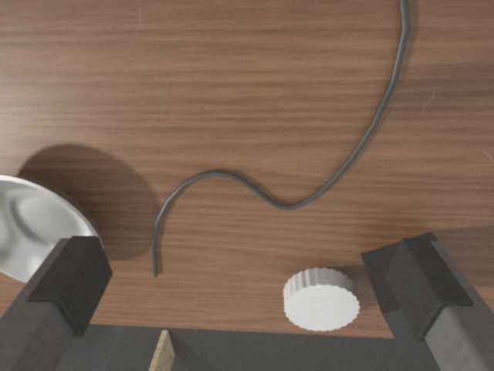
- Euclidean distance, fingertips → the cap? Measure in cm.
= 14
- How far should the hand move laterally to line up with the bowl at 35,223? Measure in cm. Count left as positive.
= 16
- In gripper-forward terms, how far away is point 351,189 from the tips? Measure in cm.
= 8
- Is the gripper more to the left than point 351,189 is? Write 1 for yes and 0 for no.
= 1
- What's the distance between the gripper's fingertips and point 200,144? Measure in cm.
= 9
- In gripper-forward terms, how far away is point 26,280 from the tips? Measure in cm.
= 6
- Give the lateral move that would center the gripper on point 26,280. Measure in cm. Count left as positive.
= 17
